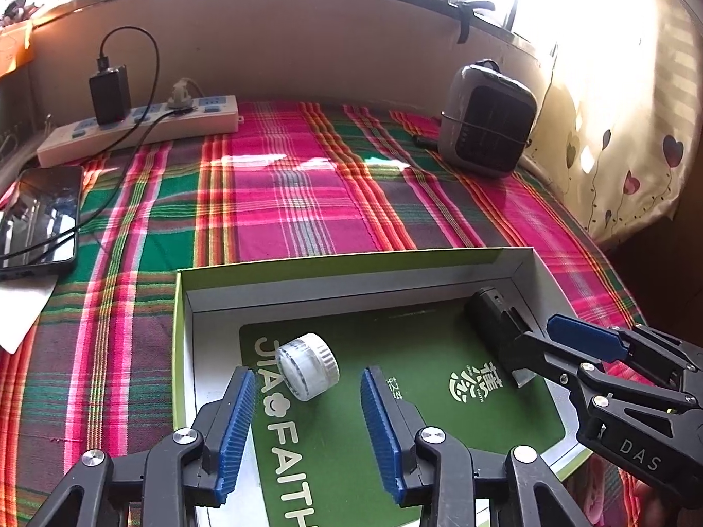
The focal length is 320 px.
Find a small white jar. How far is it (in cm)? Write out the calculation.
Location: (309, 366)
Edge pixels: (294, 339), (321, 393)
Apparent span = sqrt((321 - 294)**2 + (393 - 339)**2) = 60 px
Actual span ~ 2.6 cm
Depth = focal length * actual span / apparent span = 320 * 2.6 / 60 = 13.9 cm
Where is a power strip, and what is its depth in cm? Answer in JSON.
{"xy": [140, 127], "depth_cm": 27.6}
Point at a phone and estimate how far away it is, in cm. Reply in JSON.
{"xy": [38, 220], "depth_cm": 17.8}
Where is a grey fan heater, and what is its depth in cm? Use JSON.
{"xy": [488, 120], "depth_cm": 27.4}
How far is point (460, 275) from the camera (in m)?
0.192
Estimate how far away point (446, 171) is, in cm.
32.3
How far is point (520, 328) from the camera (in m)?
0.156
